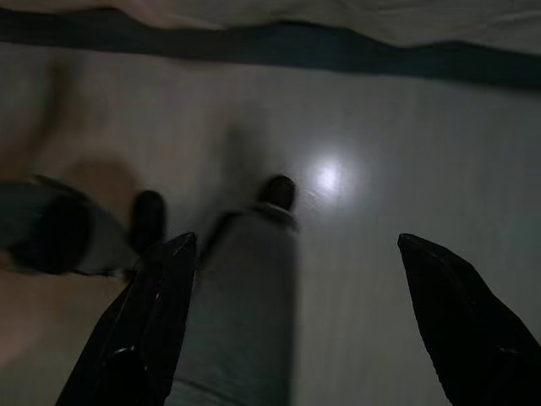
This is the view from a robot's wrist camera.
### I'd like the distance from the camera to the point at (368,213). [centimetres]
~66.9 centimetres

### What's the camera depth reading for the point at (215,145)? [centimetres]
~66.3 centimetres

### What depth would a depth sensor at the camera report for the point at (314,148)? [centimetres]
~66.3 centimetres

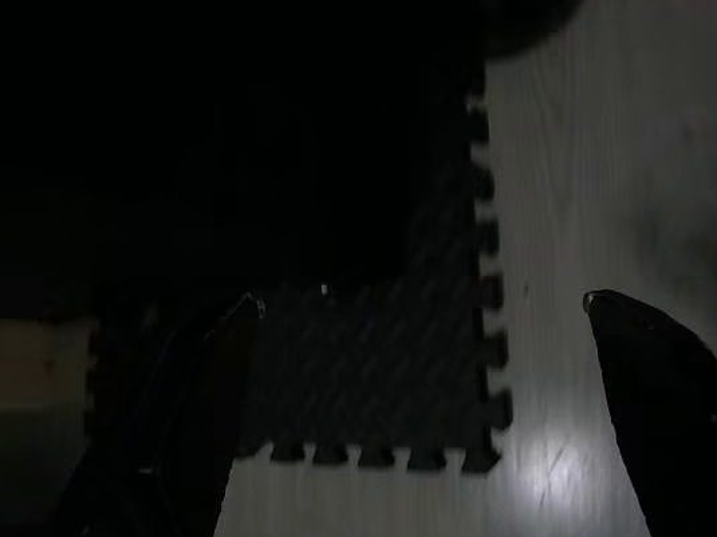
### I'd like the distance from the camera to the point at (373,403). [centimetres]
~49.5 centimetres

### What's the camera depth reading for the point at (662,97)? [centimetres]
~44.5 centimetres

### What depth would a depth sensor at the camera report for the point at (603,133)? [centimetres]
~46.1 centimetres

